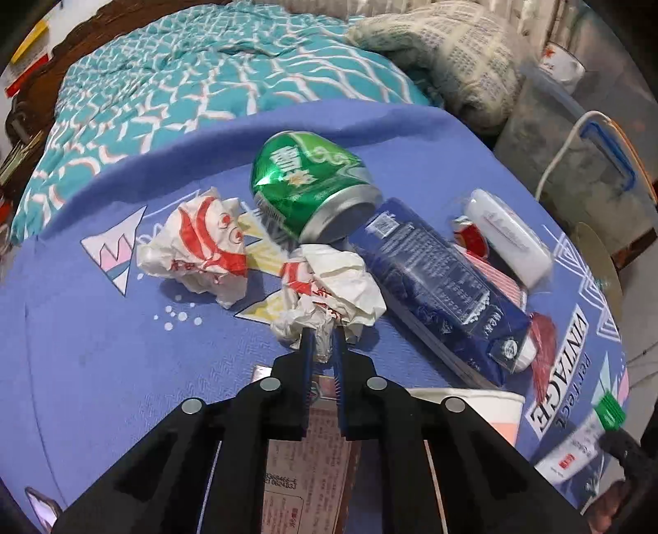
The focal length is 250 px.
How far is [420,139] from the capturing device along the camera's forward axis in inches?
11.34

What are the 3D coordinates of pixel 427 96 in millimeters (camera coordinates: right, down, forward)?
(245, -424, 448)

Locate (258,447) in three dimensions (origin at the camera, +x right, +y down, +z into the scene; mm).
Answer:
(-17, 44, 53)

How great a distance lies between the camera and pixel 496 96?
315 mm

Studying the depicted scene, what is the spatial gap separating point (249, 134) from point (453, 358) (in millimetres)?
250

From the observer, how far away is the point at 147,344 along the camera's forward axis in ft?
0.449

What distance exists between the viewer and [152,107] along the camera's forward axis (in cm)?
34.2

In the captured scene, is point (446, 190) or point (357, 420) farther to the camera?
point (446, 190)

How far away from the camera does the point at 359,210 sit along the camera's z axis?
15.1cm

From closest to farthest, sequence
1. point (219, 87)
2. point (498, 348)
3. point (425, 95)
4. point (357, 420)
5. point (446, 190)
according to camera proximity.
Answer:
point (357, 420) < point (498, 348) < point (446, 190) < point (219, 87) < point (425, 95)

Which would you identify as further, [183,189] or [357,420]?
[183,189]

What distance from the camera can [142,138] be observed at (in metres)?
0.241

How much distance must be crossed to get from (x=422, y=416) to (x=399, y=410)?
0.48 inches

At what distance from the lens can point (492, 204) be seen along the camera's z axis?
6.63 inches

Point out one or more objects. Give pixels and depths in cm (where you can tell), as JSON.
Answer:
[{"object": "flat brown box", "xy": [307, 472], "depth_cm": 9.2}, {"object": "blue tablecloth", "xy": [102, 348]}, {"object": "dented green can", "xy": [307, 184], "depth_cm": 15.4}, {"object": "teal quilt", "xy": [206, 69]}, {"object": "patterned cushion", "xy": [451, 53]}, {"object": "white packet", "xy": [507, 237], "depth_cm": 16.5}]

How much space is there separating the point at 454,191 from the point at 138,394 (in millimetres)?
336

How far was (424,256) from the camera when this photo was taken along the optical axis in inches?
4.94

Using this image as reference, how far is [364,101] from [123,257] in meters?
0.331
